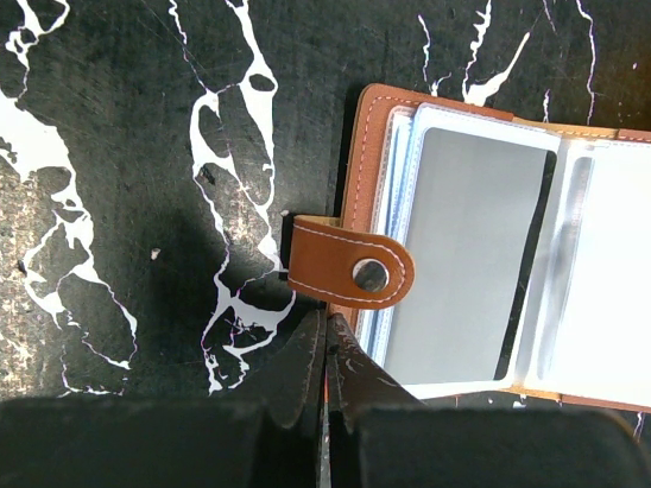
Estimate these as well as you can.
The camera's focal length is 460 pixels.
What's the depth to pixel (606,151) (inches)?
6.2 inches.
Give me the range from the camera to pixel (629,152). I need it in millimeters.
156 millimeters.
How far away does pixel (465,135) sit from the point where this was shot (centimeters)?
14.5 centimeters.
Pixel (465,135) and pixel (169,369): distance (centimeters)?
11.5 centimeters.
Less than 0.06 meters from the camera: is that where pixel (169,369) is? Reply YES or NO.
NO.
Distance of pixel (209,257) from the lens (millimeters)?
136 millimeters.
